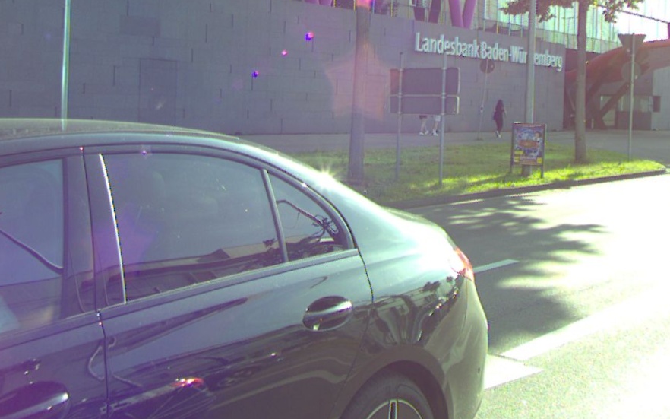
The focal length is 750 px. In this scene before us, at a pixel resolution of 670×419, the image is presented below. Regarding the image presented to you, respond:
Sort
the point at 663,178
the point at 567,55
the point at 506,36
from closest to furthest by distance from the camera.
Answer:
the point at 663,178 → the point at 506,36 → the point at 567,55

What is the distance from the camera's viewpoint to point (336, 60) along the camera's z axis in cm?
3008

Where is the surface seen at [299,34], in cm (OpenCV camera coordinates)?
(-129, -633, 2826)

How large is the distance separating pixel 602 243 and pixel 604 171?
990cm

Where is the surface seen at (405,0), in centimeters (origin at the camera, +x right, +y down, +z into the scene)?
(329, -943, 3586)

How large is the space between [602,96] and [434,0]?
2419cm

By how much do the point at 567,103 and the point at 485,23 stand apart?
27.1 ft

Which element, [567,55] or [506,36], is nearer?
[506,36]

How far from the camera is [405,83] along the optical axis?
595 inches

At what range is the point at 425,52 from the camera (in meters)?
35.0

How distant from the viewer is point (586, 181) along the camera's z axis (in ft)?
56.7

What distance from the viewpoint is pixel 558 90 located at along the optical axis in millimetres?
45550

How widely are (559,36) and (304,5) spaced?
24.0m

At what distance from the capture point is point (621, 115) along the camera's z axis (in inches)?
2274

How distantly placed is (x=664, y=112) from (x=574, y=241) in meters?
53.5

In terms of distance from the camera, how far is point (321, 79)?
29556 mm

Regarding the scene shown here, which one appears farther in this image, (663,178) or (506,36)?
(506,36)

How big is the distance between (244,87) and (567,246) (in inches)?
735

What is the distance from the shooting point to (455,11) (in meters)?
37.2

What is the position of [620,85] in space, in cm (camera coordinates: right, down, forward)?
(1975, -862, 5730)

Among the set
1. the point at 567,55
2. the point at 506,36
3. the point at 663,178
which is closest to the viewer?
the point at 663,178

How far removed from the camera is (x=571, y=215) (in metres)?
11.7

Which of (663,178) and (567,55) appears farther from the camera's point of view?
(567,55)
